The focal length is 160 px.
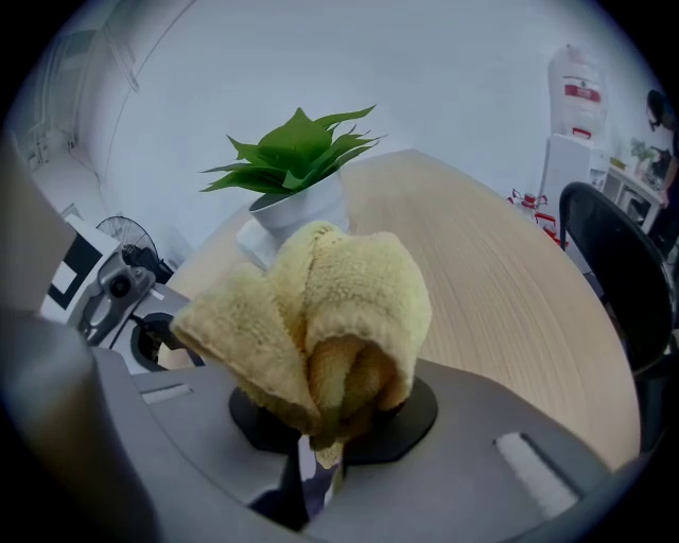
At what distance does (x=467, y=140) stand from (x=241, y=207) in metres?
1.27

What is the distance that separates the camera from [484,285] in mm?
111

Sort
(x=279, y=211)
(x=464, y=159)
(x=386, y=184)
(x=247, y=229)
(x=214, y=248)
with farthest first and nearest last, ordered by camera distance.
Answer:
(x=464, y=159), (x=214, y=248), (x=386, y=184), (x=247, y=229), (x=279, y=211)

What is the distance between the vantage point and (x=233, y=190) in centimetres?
79.7

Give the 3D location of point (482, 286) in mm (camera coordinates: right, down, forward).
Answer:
(123, 17, 111)

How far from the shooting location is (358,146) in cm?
12.0

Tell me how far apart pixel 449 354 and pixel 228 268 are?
1.217ft

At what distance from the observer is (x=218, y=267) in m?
0.32

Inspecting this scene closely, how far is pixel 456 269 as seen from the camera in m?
0.13

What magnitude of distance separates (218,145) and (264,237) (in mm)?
910

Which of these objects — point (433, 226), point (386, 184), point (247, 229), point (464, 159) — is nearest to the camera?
point (433, 226)

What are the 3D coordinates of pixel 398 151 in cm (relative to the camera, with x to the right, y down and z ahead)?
(27.1, -53.6, 61.9)

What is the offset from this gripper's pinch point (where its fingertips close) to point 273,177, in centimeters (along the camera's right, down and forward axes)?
(-4.9, -12.8, 1.2)

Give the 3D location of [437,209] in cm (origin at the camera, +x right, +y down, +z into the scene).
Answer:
(14.6, -8.7, 21.0)

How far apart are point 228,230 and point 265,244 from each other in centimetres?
49.6

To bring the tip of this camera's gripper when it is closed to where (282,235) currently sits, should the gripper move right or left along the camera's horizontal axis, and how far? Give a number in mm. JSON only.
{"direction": "left", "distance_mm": 48}

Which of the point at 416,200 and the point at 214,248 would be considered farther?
the point at 214,248

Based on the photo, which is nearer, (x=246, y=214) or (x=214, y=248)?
(x=214, y=248)

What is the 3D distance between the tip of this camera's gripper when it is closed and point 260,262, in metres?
0.16

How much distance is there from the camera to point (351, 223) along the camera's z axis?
258mm

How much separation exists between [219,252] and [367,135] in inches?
29.27

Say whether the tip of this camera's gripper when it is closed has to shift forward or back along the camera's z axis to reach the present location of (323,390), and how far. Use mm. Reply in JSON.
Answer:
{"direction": "back", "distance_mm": 51}

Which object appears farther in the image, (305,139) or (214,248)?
(214,248)

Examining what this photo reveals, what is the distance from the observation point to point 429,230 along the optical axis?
18.4cm

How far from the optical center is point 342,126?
57.0 centimetres

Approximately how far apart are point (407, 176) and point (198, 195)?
106.3cm

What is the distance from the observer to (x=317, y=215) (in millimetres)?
141
